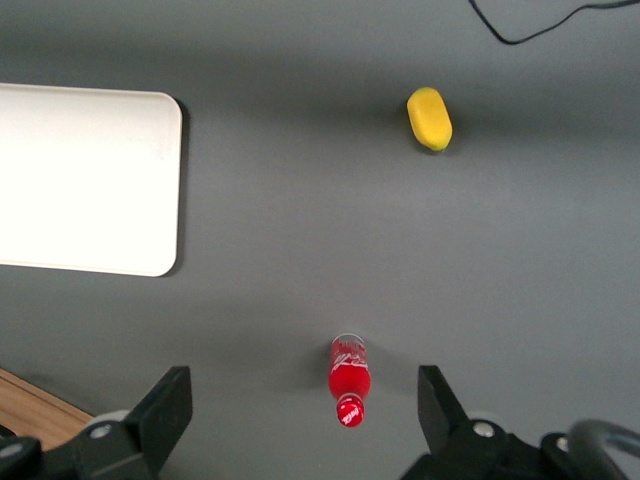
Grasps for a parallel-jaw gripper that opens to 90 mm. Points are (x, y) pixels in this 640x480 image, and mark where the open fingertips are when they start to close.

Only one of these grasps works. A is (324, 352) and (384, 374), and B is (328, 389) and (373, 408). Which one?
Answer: B

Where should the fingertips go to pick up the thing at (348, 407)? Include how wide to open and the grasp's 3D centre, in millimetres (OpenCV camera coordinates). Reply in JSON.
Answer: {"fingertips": [[326, 402], [372, 399]], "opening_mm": 49, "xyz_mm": [27, 174, 416]}

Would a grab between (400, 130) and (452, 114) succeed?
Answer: Yes

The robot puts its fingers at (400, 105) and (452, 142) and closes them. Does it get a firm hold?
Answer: Yes

